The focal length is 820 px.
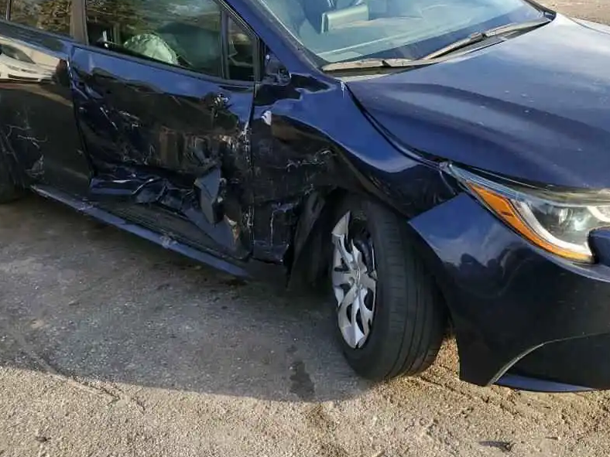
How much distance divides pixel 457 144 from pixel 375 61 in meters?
0.72

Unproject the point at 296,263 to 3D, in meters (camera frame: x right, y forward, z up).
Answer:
(-0.03, 3.20, -0.13)

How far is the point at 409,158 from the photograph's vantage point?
2618 mm

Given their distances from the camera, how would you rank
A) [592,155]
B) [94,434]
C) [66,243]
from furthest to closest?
[66,243] > [94,434] > [592,155]

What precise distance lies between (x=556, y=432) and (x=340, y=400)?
765 mm

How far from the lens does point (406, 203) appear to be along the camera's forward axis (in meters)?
2.62

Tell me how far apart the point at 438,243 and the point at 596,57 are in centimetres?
124

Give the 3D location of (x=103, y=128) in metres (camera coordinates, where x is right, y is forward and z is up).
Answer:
(-0.95, 3.90, 0.47)

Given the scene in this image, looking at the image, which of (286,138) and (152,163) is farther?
(152,163)

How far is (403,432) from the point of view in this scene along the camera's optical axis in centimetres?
282

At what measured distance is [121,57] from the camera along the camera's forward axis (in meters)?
3.77

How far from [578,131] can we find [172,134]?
174 centimetres

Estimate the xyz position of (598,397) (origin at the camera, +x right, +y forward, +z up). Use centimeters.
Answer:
(105, 291, -61)

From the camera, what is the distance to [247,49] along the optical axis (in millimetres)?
3224

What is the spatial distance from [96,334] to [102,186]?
804mm

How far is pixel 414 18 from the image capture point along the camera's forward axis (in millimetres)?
3569

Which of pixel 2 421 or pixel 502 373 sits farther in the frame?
pixel 2 421

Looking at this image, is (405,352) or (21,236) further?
(21,236)

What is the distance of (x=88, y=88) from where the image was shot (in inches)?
154

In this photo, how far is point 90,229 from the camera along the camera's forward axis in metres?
4.74

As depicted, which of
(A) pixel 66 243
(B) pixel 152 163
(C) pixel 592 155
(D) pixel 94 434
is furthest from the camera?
(A) pixel 66 243

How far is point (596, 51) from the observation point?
3279 millimetres

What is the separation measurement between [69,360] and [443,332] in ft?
5.20
